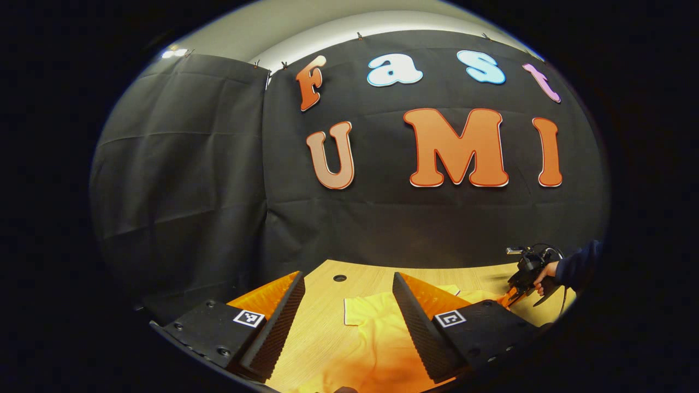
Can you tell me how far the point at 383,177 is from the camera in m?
0.682

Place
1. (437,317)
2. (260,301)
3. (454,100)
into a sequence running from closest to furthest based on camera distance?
(437,317) < (260,301) < (454,100)

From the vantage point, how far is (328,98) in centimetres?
77.7

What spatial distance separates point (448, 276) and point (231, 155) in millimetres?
1140

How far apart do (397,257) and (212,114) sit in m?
1.225

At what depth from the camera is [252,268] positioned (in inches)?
29.44

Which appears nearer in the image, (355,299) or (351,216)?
(355,299)

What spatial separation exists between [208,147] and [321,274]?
85.0 cm

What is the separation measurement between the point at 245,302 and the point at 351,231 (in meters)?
0.719

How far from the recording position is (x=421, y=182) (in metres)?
0.601

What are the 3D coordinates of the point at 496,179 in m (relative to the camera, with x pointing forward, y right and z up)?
(0.447, 0.519, 0.083)

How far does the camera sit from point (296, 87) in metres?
0.914

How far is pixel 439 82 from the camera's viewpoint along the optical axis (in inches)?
19.20

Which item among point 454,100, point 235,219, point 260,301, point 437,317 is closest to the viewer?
point 437,317

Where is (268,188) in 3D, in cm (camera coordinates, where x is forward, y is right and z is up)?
(89.0, -43.9, 7.3)

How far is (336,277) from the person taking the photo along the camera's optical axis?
2.116ft

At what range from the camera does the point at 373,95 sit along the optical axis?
649mm

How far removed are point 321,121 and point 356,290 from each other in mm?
879

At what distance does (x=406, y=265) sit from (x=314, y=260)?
1.536ft

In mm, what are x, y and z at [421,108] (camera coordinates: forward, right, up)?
(547, 282, 400)

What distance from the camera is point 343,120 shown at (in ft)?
2.439

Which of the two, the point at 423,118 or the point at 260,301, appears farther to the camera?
the point at 423,118

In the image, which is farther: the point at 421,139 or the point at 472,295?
the point at 421,139
